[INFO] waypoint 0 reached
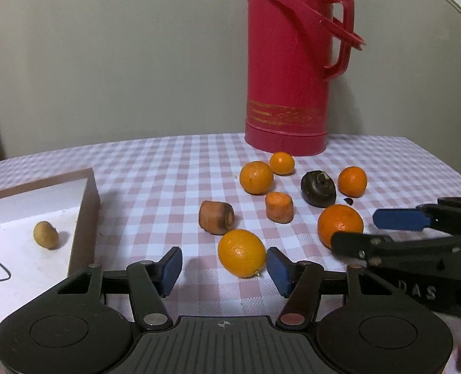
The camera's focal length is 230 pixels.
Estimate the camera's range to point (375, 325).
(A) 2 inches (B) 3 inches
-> A
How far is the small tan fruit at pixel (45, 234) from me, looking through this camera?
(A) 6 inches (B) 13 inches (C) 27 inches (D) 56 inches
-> A
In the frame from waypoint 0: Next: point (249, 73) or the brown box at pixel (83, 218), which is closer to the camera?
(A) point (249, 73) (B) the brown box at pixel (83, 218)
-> B
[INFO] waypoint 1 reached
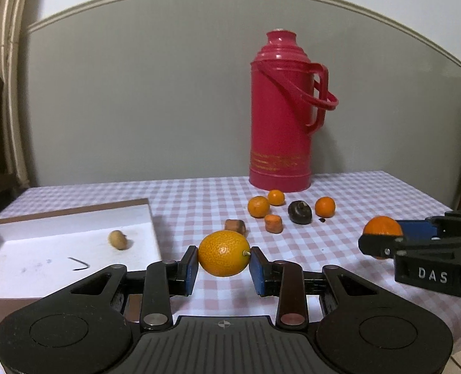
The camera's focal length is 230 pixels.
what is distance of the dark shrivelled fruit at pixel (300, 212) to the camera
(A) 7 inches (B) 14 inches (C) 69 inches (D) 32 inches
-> B
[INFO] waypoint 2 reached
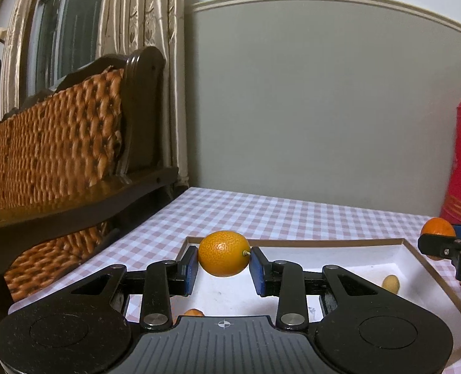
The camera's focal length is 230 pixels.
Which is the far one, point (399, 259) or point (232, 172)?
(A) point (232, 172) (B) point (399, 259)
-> A
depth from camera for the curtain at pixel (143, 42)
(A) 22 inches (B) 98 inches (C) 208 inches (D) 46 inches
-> A
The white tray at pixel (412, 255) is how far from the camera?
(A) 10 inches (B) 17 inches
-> A
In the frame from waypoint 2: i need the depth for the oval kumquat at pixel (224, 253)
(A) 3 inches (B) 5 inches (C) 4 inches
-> B
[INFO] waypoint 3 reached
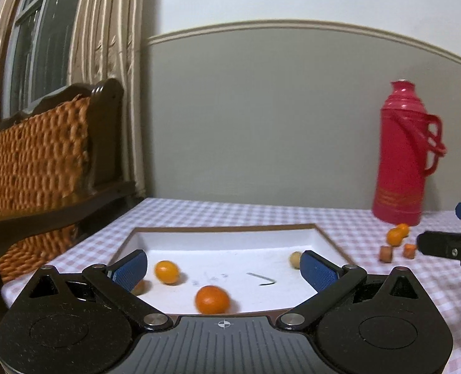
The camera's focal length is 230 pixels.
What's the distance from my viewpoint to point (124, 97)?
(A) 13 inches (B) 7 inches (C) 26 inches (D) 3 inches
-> C
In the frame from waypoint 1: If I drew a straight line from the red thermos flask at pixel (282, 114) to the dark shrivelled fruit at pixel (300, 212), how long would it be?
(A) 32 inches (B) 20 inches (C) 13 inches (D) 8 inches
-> D
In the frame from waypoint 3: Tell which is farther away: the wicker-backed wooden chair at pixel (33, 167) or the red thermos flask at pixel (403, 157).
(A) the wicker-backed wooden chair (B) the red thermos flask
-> A
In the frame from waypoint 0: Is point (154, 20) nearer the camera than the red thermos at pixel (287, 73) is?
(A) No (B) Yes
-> A
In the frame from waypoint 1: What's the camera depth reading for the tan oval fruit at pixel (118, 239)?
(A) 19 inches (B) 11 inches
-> B
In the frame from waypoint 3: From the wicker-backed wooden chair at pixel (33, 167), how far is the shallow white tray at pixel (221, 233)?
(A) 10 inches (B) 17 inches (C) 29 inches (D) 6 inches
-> C
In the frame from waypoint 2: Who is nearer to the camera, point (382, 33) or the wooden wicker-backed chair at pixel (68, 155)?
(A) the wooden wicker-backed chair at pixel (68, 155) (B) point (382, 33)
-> B
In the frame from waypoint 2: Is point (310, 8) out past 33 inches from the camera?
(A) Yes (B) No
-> B
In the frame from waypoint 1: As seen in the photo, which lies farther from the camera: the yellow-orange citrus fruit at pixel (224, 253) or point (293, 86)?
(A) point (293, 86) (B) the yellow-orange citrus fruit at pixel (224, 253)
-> A
